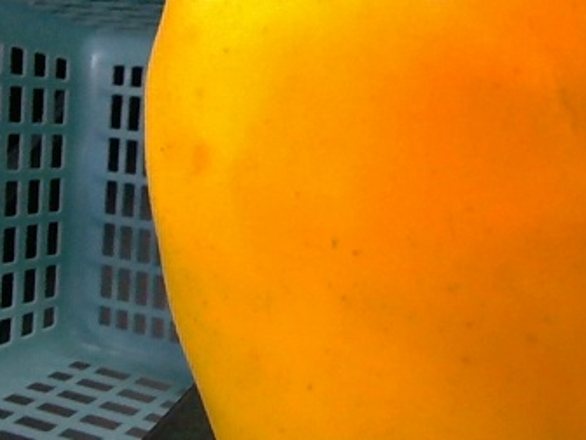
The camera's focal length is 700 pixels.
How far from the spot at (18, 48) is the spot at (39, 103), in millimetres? 39 millimetres
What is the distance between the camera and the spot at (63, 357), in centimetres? 43.7 centimetres
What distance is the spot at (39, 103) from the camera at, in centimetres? 42.3 centimetres
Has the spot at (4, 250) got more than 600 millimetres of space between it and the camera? no
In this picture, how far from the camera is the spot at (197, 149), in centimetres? 6.5 centimetres
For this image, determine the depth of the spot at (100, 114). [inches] 17.6 inches
